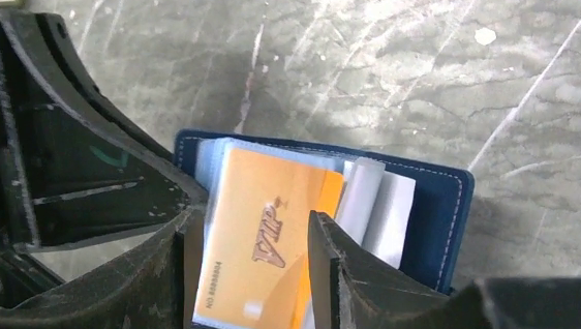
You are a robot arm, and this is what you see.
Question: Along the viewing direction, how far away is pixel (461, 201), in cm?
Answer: 18.0 centimetres.

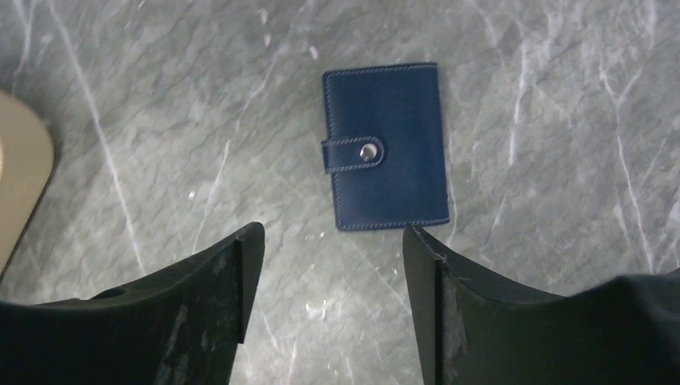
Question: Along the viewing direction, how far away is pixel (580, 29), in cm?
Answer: 23.2 centimetres.

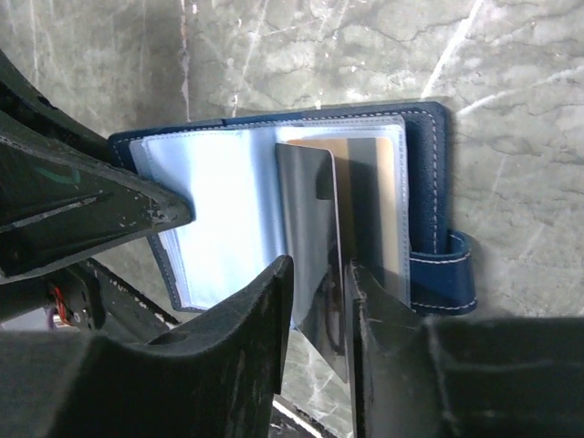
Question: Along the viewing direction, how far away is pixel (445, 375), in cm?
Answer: 3.7 centimetres.

